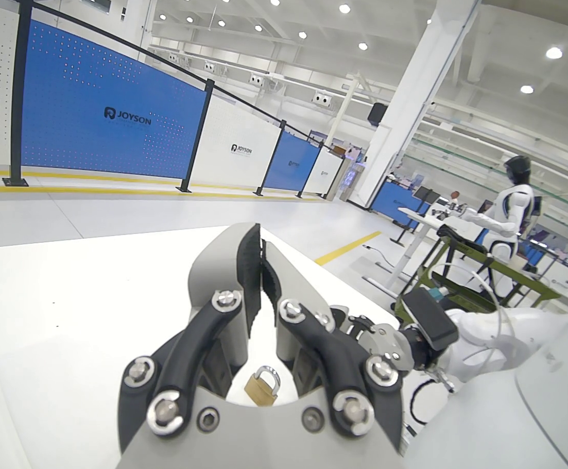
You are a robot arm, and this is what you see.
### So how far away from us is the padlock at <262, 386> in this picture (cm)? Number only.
32.0

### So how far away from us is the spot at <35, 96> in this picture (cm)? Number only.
141.3

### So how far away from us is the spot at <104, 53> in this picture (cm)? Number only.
161.8

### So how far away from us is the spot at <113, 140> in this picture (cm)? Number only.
195.0

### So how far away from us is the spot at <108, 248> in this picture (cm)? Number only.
47.7

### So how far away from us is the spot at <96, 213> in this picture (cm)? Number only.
162.8

